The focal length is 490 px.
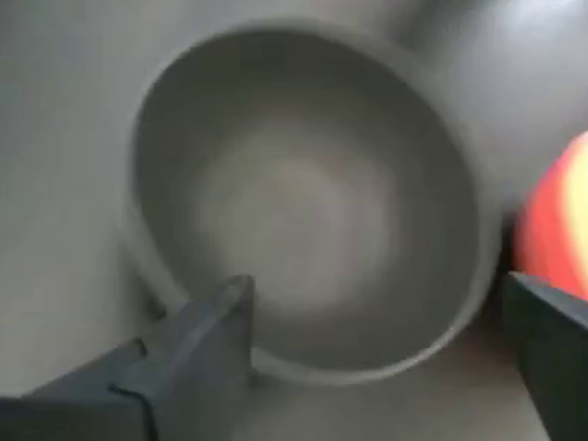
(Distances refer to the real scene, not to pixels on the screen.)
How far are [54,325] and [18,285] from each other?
0.02 metres

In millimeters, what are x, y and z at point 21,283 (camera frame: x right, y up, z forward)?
(-113, -26, 214)

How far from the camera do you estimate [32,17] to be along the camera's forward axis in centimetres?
25.9

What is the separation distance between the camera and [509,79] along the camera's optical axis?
35.8 centimetres

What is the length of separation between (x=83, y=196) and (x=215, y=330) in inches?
6.97

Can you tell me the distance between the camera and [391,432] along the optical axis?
0.774ft

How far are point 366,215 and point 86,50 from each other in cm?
17.2

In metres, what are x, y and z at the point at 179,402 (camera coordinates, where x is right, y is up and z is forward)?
(-0.015, -0.025, 0.069)

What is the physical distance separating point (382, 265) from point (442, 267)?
0.04 meters

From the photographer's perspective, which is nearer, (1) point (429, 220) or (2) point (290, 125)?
(1) point (429, 220)

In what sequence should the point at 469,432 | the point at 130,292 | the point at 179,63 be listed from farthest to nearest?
the point at 469,432, the point at 130,292, the point at 179,63

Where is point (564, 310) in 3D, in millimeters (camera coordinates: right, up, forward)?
(46, -15, 79)

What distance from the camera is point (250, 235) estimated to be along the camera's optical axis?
0.825ft

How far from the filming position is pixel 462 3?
0.37 meters

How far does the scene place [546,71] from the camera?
376mm

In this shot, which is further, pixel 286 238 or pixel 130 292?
pixel 286 238

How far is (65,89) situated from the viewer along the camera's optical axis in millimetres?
250

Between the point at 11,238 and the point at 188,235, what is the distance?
0.07 m

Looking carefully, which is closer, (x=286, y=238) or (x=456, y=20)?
(x=286, y=238)

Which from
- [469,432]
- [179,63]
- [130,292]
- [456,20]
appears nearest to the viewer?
[179,63]

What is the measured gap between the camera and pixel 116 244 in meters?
0.23

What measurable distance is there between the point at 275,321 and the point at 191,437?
0.16 m

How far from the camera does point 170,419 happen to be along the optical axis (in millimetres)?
66
